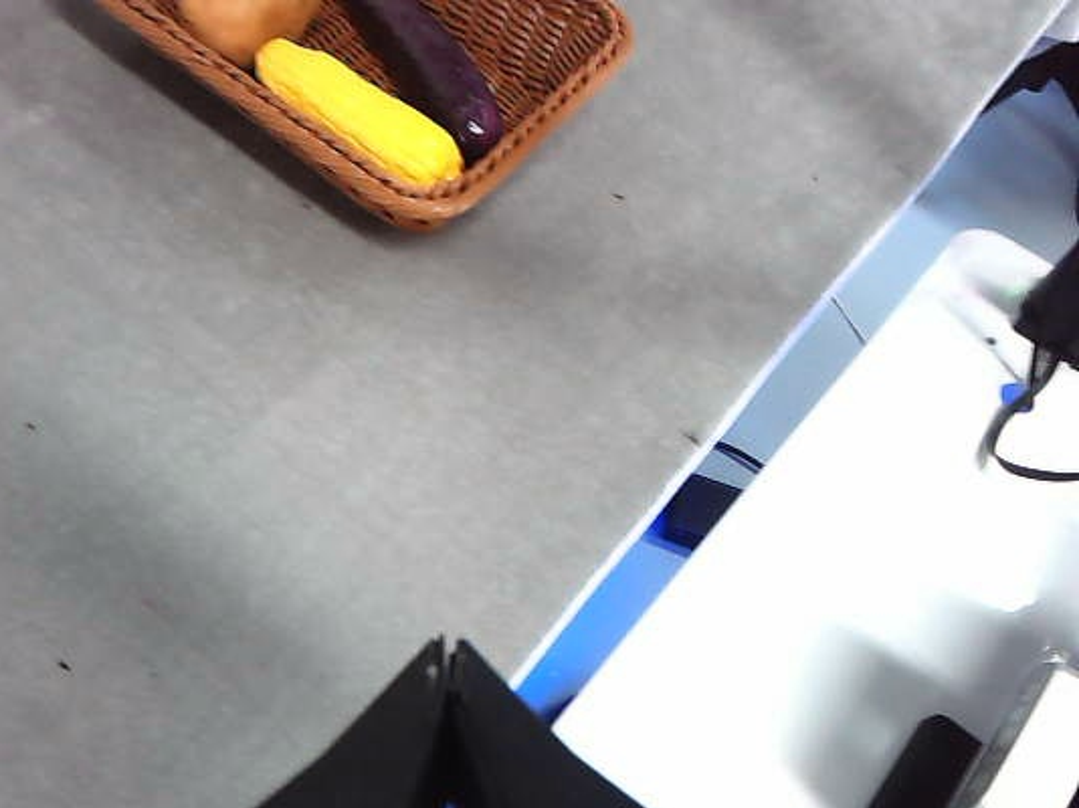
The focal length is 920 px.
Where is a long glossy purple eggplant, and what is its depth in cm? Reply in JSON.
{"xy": [439, 79], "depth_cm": 52.3}
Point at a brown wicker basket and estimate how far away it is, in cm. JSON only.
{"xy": [546, 51], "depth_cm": 54.4}
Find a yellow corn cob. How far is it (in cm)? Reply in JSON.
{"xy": [380, 126], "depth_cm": 49.0}
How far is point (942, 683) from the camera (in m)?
0.427
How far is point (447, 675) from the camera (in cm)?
11.8
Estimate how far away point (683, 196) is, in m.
0.544
